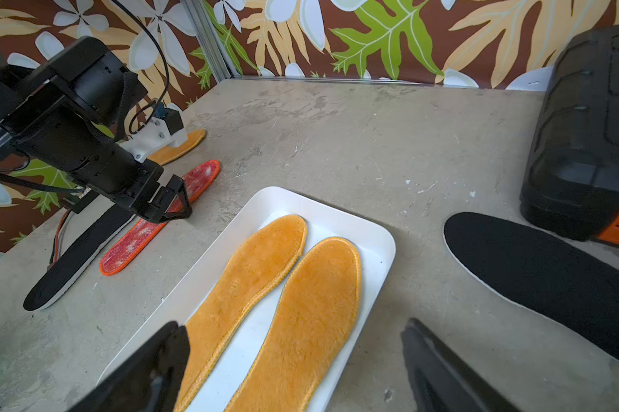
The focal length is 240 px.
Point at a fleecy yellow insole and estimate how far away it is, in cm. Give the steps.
Pixel: (314, 318)
Endpoints: (273, 319), (339, 350)
Size in the image = sqrt((339 - 273)^2 + (350 - 319)^2) = 73 px
Physical size: about 6.7 cm
Distance = focal length * physical size / size in the image = 240 * 6.7 / 73 = 22.0 cm
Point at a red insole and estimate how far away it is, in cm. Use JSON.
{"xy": [201, 175], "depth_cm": 44.5}
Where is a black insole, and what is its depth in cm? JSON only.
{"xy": [547, 276], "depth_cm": 21.1}
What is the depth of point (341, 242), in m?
0.280
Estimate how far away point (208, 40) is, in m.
0.730
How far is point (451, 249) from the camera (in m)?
0.249
